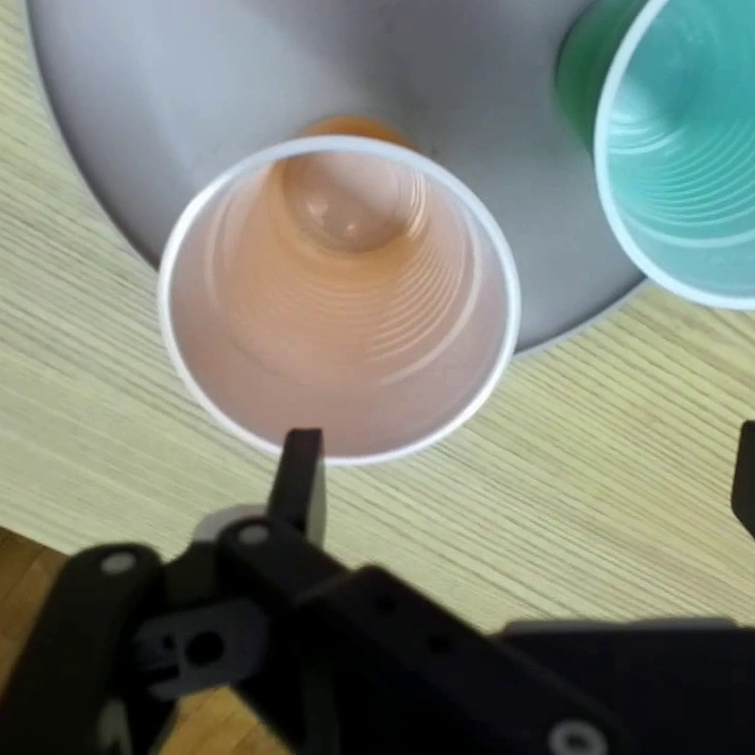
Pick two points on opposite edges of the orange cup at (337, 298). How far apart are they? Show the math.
Real size ≈ 9.1 cm
Opposite edges: (164, 257), (516, 341)
Size in pixels = √((516 - 164)² + (341 - 257)²) = 362 px
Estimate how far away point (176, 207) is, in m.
0.301
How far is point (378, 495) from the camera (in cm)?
37.5
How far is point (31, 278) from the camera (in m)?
0.329
